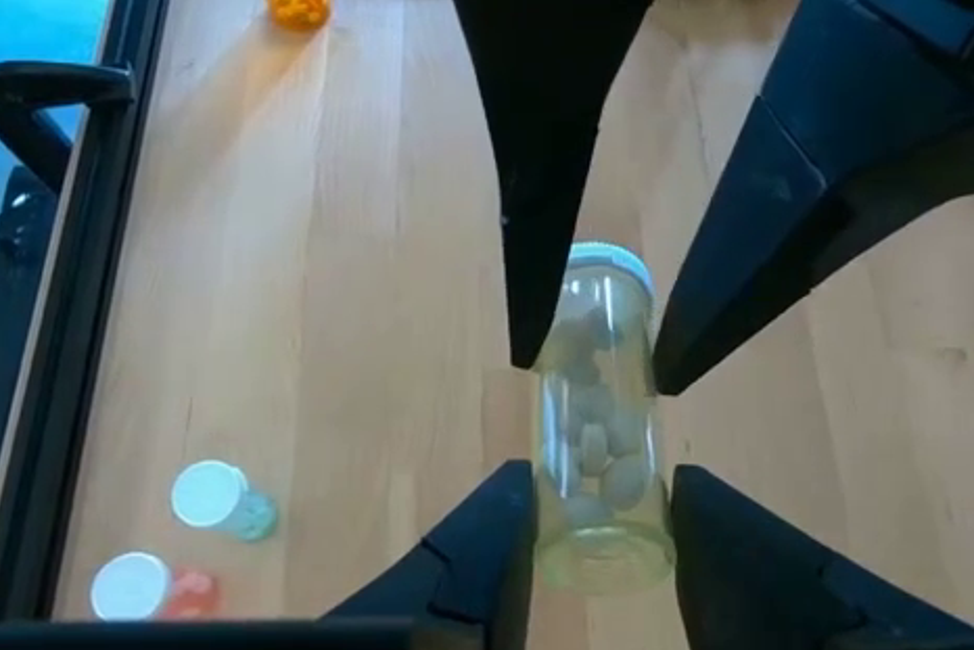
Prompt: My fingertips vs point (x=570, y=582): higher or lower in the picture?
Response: higher

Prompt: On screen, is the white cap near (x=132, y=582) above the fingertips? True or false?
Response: false

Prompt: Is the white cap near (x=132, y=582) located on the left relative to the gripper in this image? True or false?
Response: true

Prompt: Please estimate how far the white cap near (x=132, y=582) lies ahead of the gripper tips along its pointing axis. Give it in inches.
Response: 5 in

